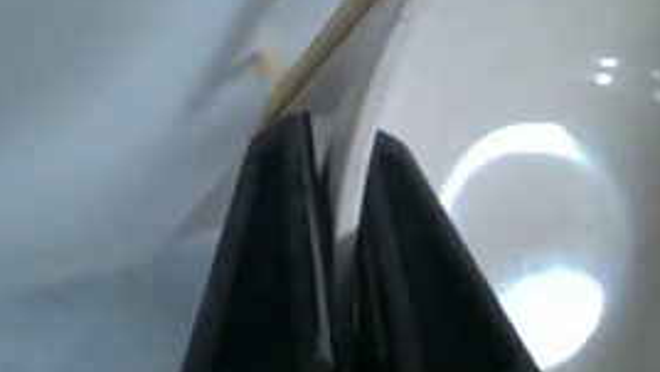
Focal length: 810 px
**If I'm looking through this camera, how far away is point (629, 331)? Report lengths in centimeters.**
17.8 centimeters.

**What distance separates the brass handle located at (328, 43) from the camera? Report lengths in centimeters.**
31.8 centimeters.

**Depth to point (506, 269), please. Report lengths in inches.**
6.8 inches.

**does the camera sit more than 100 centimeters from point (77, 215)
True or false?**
False.

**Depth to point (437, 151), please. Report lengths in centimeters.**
16.1 centimeters.

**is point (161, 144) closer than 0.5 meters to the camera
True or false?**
True.

